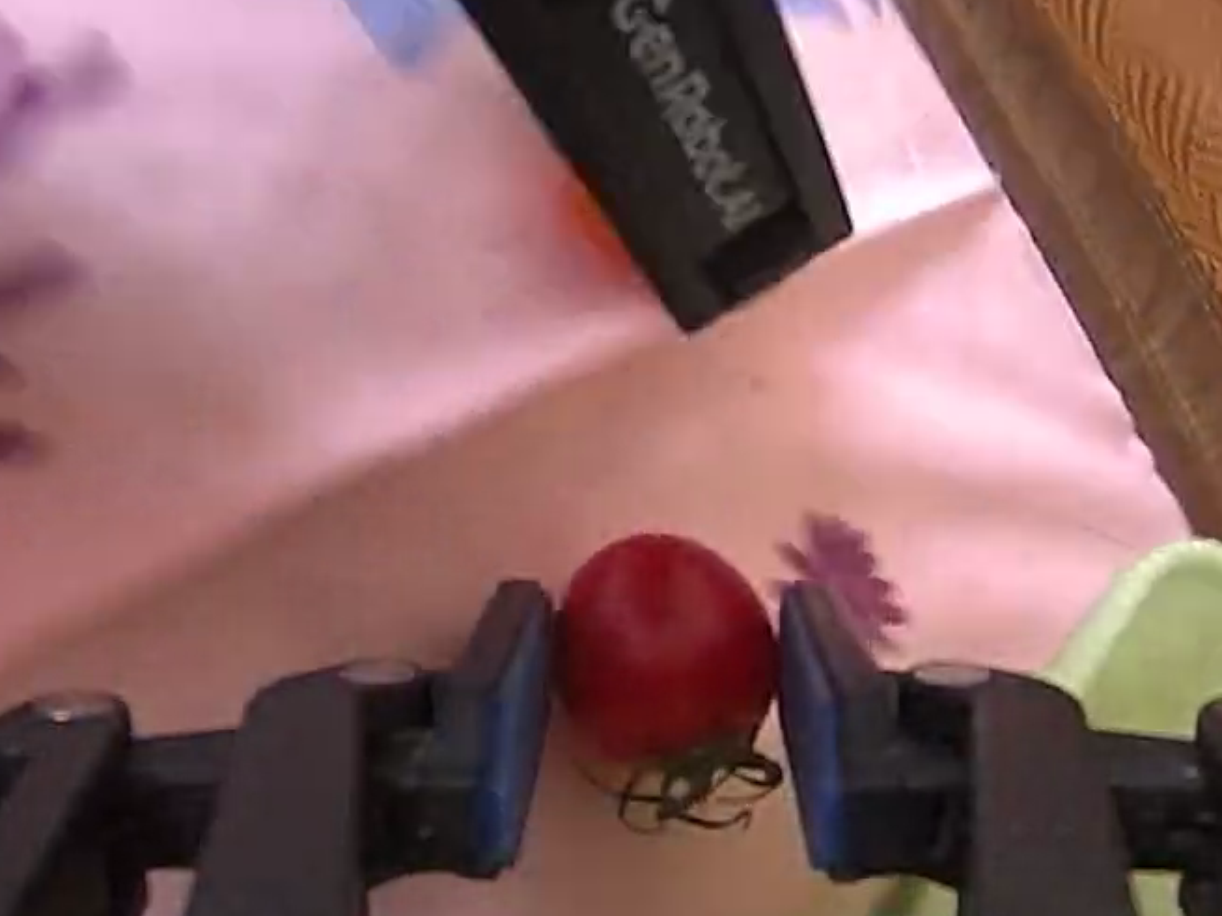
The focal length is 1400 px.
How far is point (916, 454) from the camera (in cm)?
22.3
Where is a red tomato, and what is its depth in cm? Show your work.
Pixel: (665, 633)
Edge pixels: (666, 534), (666, 762)
Span in the image = 762 - 534 = 228 px
True span ≈ 2.3 cm
Distance from the camera = focal length × true span / span in the image = 1400 × 2.3 / 228 = 14.1 cm
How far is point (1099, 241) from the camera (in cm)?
29.3
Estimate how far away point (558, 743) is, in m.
0.16
